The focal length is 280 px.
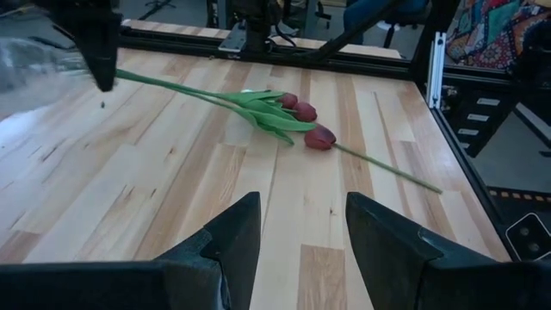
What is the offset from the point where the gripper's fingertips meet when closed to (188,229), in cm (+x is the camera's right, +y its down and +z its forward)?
(-10.7, 5.9, 19.3)

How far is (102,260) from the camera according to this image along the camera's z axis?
0.269 m

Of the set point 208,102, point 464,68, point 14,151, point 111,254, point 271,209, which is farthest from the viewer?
point 464,68

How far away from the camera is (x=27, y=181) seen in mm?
333

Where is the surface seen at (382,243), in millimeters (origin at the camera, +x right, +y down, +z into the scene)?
(29, 24, 76)

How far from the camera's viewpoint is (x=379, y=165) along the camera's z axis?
1.327 ft

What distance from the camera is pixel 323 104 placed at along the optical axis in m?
0.519

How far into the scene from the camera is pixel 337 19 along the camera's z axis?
3590mm

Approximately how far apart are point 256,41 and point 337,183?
39.9 cm

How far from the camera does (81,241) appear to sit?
0.925ft

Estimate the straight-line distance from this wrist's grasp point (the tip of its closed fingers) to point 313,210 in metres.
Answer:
0.233

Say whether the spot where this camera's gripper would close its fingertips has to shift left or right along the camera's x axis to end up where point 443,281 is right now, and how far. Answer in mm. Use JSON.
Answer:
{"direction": "right", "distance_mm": 21}

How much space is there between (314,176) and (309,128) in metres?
0.091

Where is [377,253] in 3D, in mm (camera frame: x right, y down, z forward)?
(28, 28, 80)

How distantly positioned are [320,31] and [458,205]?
10.818 ft

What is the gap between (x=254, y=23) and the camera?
0.587m

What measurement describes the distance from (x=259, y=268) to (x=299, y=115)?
0.257 meters

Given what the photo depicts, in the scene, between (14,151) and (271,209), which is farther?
(14,151)

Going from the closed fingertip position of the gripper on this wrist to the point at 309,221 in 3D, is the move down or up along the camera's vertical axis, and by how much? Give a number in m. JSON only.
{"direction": "down", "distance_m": 0.055}

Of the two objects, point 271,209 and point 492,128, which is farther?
point 492,128

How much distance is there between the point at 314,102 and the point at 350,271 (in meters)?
0.328

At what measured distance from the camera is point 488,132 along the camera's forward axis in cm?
67.4

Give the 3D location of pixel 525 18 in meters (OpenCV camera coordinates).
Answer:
(2.102, -1.182, 2.353)

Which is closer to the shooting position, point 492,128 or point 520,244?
point 520,244

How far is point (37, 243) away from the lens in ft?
0.908

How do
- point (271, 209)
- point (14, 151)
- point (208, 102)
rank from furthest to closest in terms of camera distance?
point (208, 102)
point (14, 151)
point (271, 209)

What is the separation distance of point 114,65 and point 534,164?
2.440 meters
